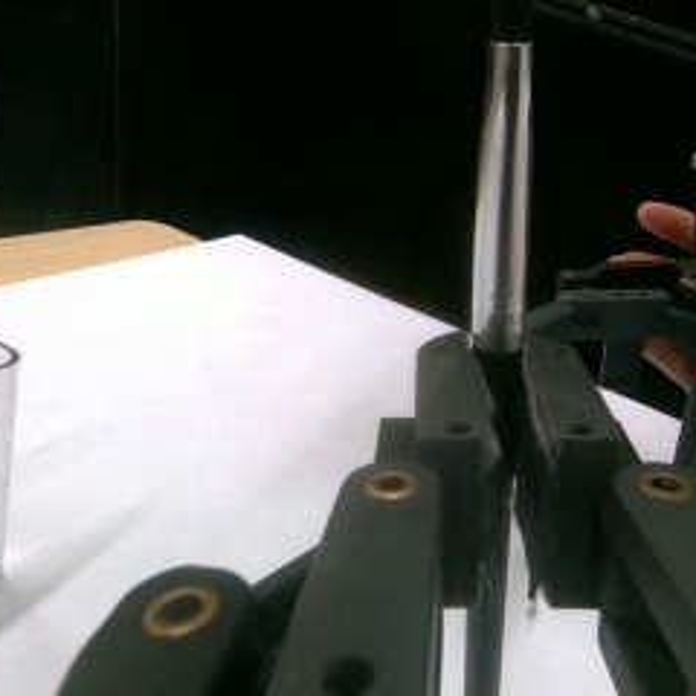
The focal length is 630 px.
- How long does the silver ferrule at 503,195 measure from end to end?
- close to 0.043 meters
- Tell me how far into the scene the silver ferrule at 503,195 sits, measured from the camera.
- Roughly 0.090 meters from the viewpoint.
